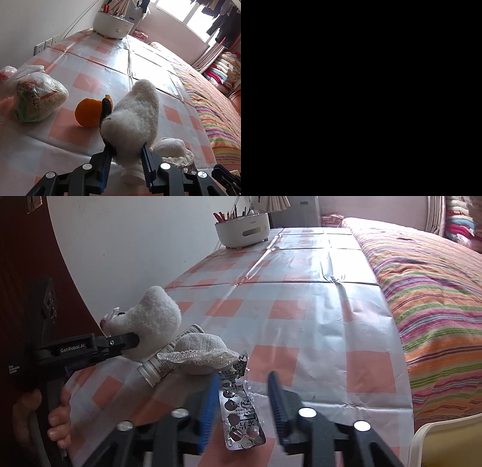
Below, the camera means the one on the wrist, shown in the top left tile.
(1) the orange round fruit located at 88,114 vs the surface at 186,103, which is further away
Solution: I'd go with the surface at 186,103.
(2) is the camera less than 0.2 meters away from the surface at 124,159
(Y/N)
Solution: Y.
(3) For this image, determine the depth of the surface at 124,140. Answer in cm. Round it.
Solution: About 9 centimeters.
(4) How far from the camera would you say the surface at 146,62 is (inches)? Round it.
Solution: Somewhere near 21 inches.
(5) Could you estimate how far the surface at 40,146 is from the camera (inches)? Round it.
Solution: Roughly 5 inches.
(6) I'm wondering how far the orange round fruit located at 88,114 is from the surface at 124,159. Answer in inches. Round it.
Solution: They're about 3 inches apart.
